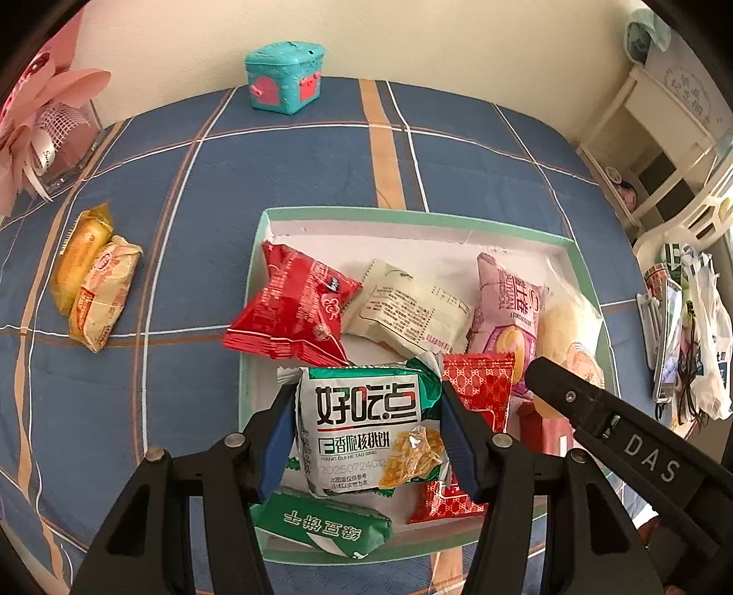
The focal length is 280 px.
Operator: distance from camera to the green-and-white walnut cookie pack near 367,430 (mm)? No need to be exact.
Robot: ~100 mm
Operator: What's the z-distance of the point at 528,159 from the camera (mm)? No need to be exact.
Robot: ~305 mm
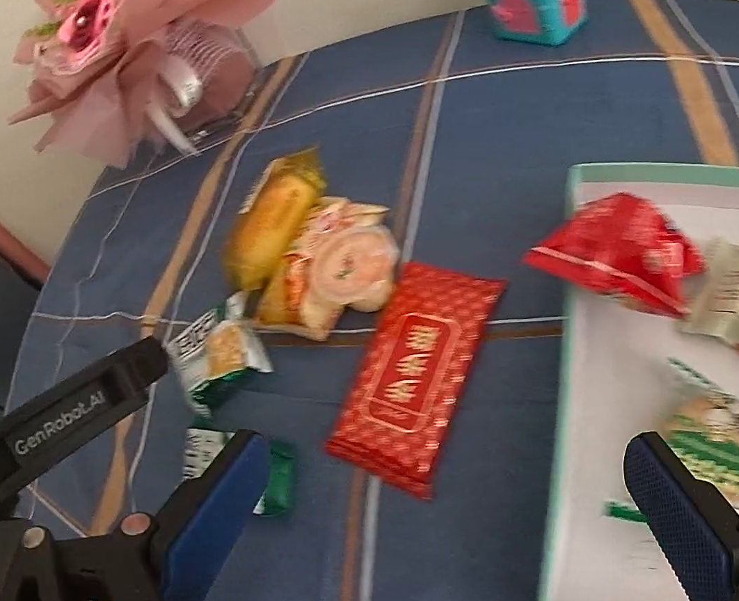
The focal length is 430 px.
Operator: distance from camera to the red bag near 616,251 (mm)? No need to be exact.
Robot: ~146 mm
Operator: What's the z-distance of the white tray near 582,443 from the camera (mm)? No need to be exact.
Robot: ~162 mm
